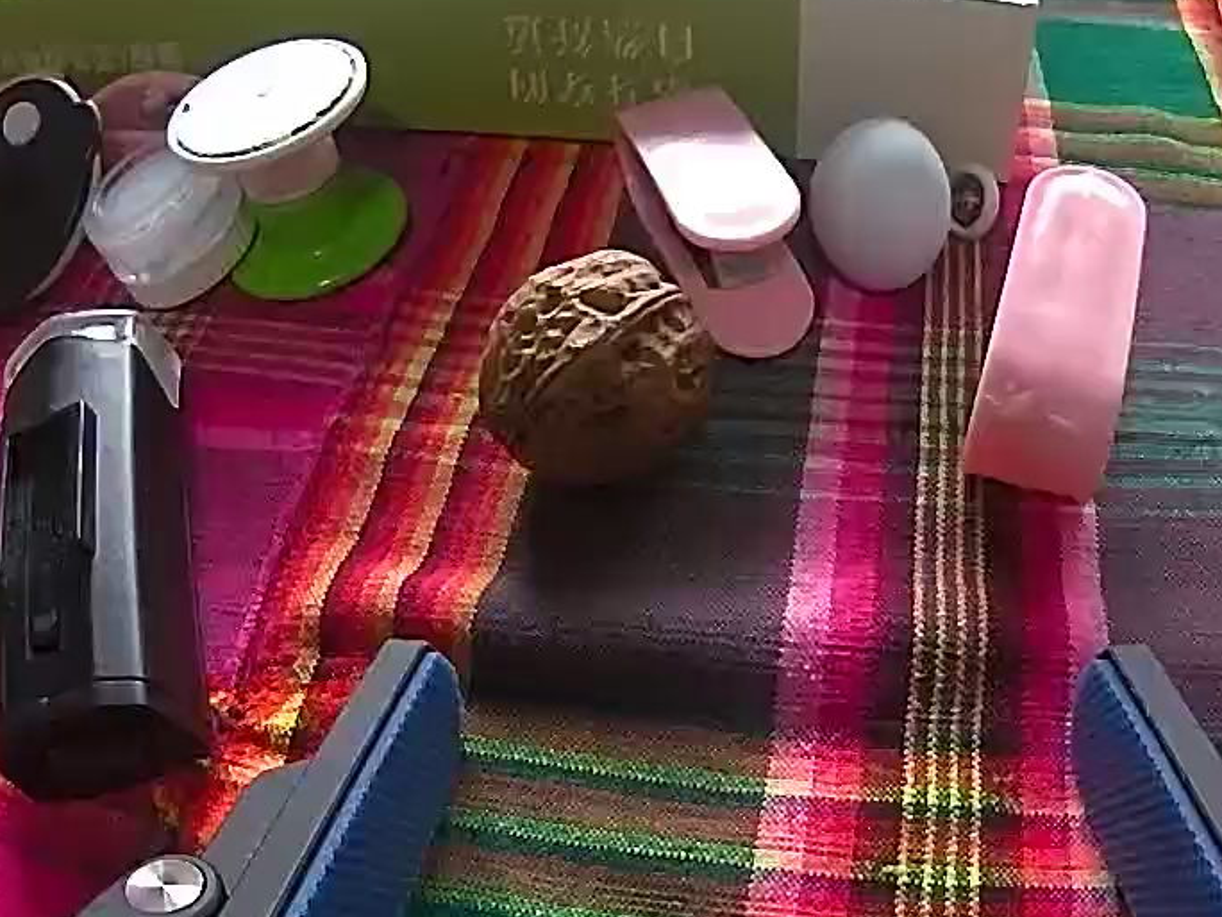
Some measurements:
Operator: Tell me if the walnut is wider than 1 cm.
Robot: Yep
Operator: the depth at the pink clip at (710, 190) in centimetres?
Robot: Roughly 15.1 cm.
